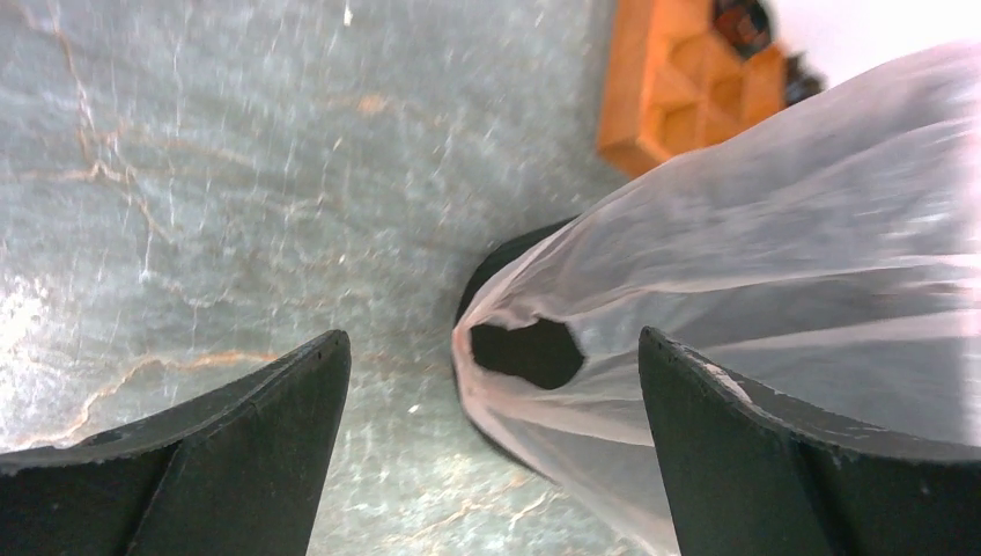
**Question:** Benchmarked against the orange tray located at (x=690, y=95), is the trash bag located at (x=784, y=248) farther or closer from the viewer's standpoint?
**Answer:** closer

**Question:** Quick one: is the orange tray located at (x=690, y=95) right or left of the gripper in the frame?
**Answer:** right

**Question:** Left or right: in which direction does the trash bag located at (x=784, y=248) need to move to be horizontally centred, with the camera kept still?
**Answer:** left

